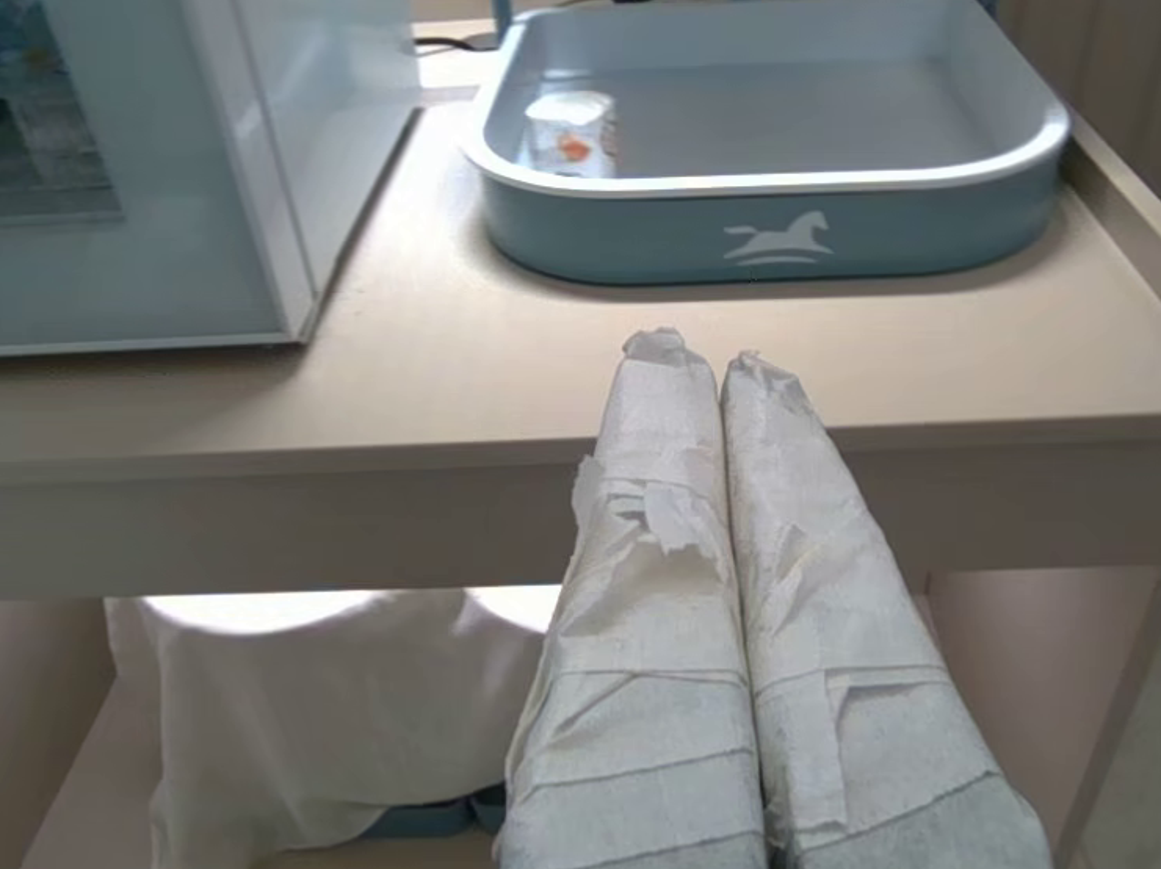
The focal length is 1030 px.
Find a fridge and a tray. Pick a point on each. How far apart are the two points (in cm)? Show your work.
Fridge: at (14, 111), depth ≈ 44.2 cm
Tray: at (843, 127), depth ≈ 70.7 cm
Difference across the image ≈ 42.0 cm
Depth difference = 70.7 - 44.2 = 26.5 cm
Total distance = √(difference across the image² + depth difference²) = √(42.0² + 26.5²) = 49.7 cm
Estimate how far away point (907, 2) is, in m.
0.77
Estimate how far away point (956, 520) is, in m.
0.49
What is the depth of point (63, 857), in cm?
85.4
